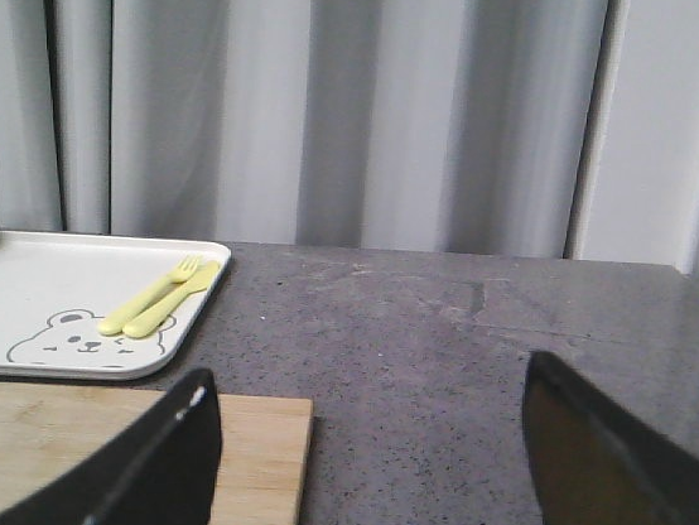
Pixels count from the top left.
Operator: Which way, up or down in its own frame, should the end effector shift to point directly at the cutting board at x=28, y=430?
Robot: down
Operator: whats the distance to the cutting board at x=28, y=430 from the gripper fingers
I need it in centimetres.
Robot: 33 centimetres
